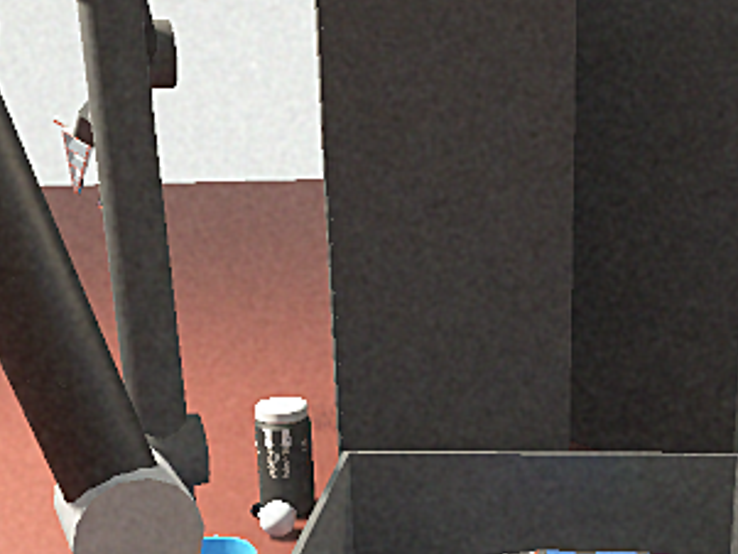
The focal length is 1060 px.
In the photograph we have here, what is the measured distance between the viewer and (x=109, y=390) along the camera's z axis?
2.368 feet

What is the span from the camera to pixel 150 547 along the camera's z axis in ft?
2.381

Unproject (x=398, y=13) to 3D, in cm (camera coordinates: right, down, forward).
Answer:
(2.9, -24.2, 101.4)

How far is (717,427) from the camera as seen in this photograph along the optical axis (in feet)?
3.933

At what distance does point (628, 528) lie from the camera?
102.9 centimetres

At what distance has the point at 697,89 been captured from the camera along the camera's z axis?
1.172 m

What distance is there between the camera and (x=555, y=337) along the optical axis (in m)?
1.077

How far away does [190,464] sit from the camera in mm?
999

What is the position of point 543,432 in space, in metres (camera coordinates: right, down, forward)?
(0.183, 0.164, 1.095)

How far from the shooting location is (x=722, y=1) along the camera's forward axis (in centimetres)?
113.4

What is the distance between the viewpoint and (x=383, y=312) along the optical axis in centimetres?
106.3
